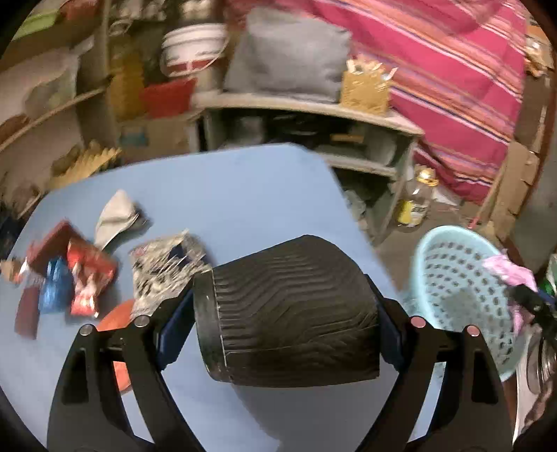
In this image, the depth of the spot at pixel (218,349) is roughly 72 mm.
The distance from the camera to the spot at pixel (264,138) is 818 mm.
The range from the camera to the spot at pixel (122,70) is 532 mm.
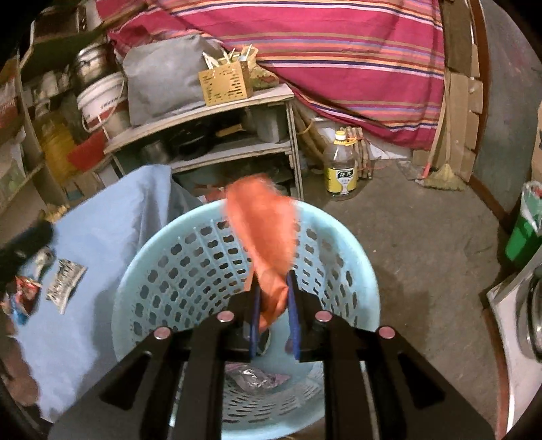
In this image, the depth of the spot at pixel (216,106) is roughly 584 mm.
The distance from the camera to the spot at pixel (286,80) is 802 mm.
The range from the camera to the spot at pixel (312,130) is 929 mm.
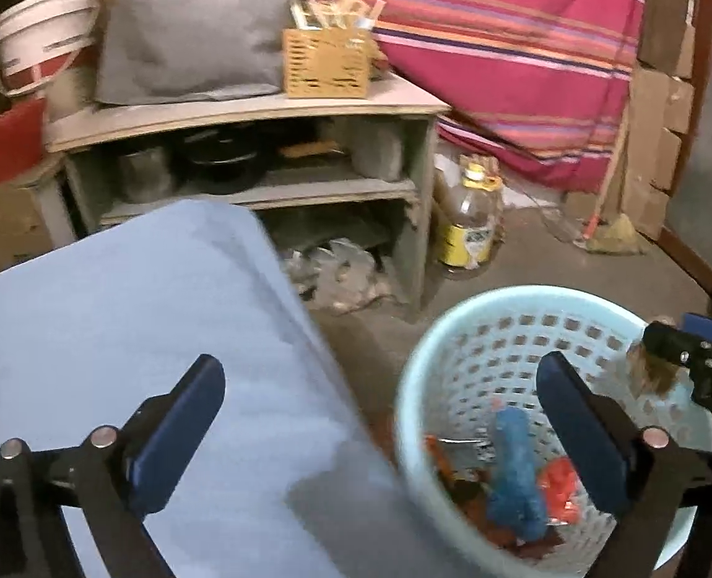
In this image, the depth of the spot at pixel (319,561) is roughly 165 mm.
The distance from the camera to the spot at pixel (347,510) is 188 mm.
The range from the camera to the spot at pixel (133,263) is 348 mm.
